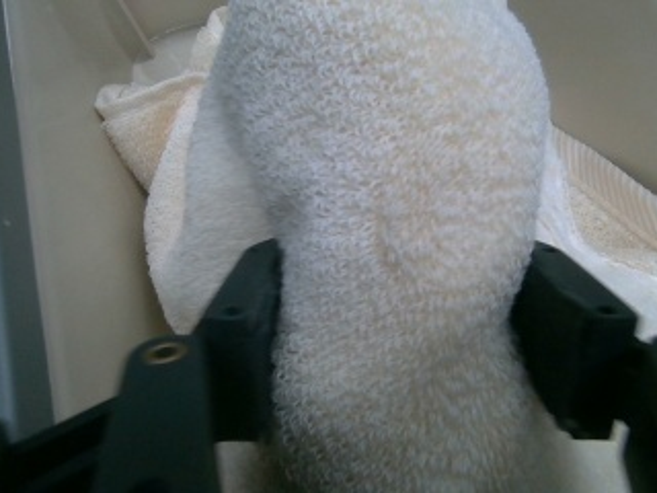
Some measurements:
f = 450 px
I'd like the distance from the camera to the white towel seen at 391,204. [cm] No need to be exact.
Roughly 8 cm from the viewpoint.

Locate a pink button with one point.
I don't see any pink button in this image.

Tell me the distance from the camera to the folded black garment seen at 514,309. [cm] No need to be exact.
I can't find the folded black garment in this picture.

